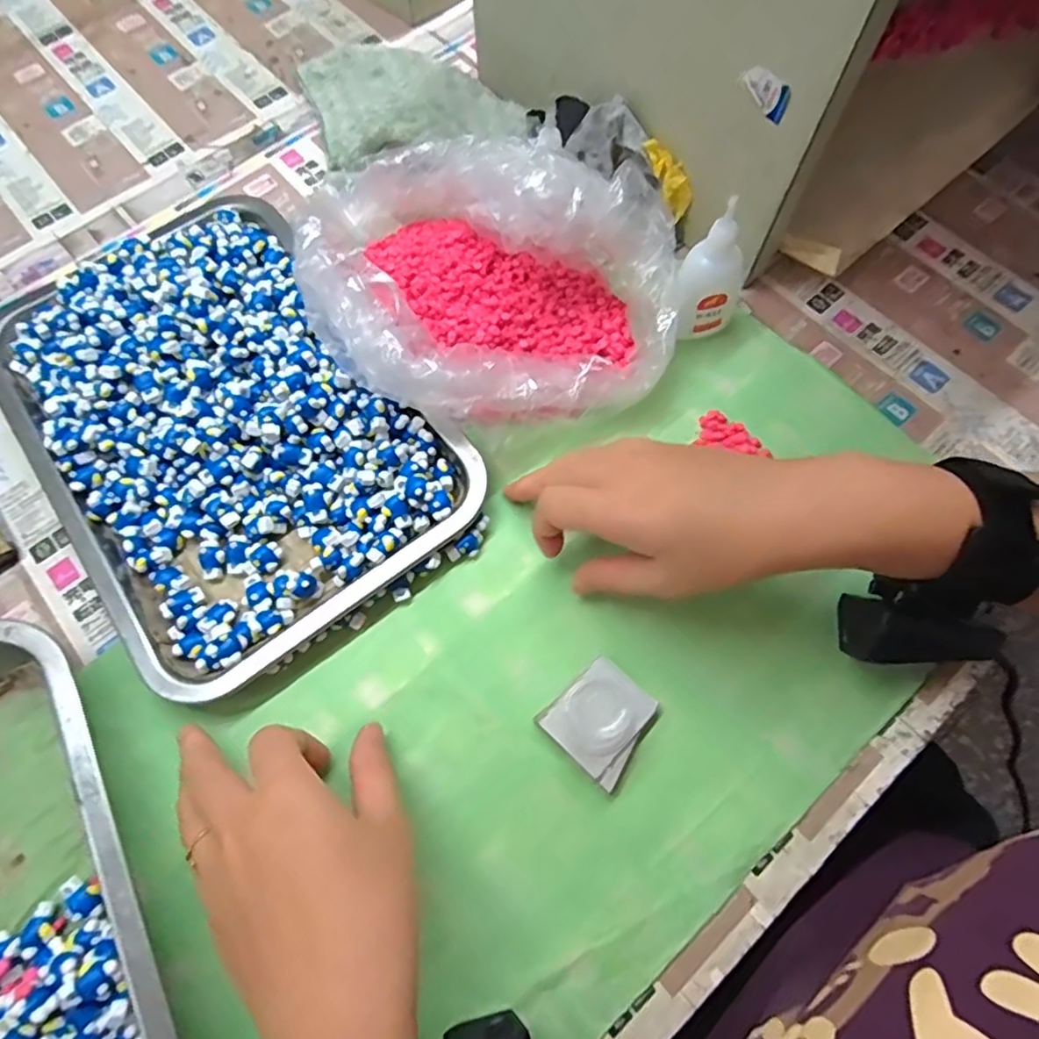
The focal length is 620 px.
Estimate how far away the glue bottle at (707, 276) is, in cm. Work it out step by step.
Endpoints: (728, 200), (727, 324)
Physical size ≈ 7.4 cm
Apparent size = √((728 − 727)² + (324 − 200)²) = 124 px
Depth = focal length × physical size / apparent size = 620 × 7.4 / 124 = 37.0 cm
